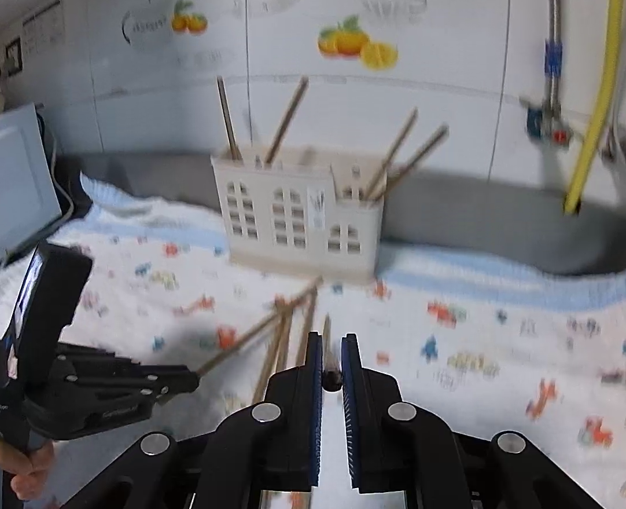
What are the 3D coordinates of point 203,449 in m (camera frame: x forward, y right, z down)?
(0.070, -0.025, 0.044)

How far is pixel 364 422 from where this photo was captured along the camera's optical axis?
7.8cm

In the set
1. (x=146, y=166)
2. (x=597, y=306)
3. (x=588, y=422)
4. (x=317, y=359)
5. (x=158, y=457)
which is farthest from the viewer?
(x=146, y=166)

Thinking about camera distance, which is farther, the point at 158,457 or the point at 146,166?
the point at 146,166

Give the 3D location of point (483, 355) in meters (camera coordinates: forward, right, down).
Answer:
(0.321, 0.171, 0.103)

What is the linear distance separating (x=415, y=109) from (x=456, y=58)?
0.09 meters

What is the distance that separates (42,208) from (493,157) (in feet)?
2.56

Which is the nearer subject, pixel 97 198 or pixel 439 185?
pixel 439 185

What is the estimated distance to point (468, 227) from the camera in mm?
440

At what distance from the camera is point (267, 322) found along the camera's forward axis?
14.72 inches

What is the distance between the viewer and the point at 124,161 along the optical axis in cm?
55.4

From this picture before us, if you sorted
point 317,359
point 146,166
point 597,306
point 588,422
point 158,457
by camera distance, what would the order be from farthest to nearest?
1. point 146,166
2. point 597,306
3. point 588,422
4. point 317,359
5. point 158,457

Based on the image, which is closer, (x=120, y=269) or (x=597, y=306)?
(x=597, y=306)

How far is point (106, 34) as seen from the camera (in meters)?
0.45

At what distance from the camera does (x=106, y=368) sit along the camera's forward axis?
0.23 m

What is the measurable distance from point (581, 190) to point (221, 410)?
502 mm

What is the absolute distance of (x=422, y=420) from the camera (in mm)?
73

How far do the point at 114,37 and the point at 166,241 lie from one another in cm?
36.3

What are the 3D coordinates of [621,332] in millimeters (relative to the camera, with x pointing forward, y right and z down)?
(300, 369, 94)

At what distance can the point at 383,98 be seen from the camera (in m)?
0.41

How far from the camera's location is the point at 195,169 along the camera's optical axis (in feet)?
1.68

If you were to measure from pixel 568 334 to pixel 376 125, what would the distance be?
0.35 metres

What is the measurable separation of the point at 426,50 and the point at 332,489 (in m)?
0.45
